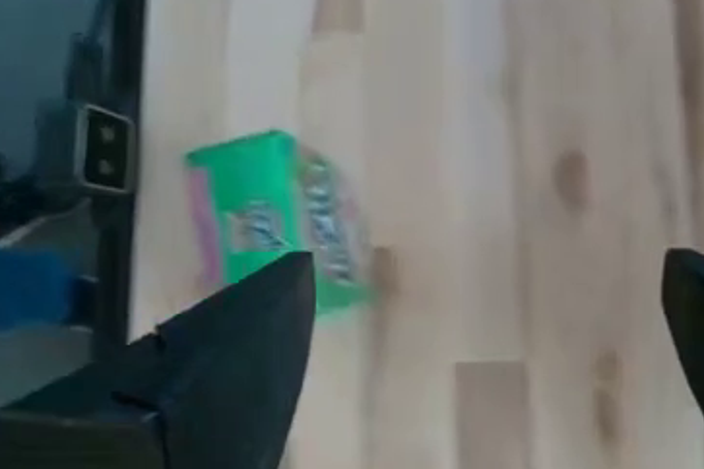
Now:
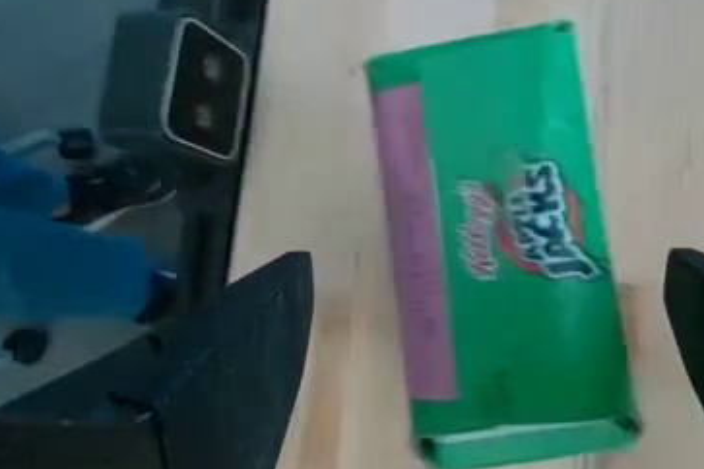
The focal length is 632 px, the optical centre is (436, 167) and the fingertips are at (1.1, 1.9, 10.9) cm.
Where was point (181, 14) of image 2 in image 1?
[83, 103]
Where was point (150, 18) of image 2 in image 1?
[61, 105]
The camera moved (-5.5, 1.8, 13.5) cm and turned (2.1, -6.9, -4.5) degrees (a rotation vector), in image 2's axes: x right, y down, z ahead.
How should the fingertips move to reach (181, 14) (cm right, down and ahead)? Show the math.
In image 1: (83, 103)
Lens distortion: small
Without the rotation = (83, 103) rotated by (-2.1, 6.9, 4.5) degrees = (183, 106)
Shift in y = 106 − 14 = 92 px
Pixels from centre = 106 − 167 = -61 px
Depth = (focal length × move down − pixels from centre × move ahead) ÷ shift = (632 × 1.8 − (-61) × 13.5) ÷ 92 = (1137.6 − (-823.5)) ÷ 92 = 1961.1 ÷ 92 = 21.3 cm
Right of the camera = (x − centre x) × depth ÷ focal length = (181 − 436) × 21.3 ÷ 632 = -8.6 cm
Down from the camera = (y − centre y) × depth ÷ focal length = (14 − 167) × 21.3 ÷ 632 = -5.2 cm
From the fingertips = (right, down, depth) − fingertips = (-8.6, -5.2, 21.3) − (1.1, 1.9, 10.9) = (-9.7, -7.1, 10.4) cm
Between the fingers? no
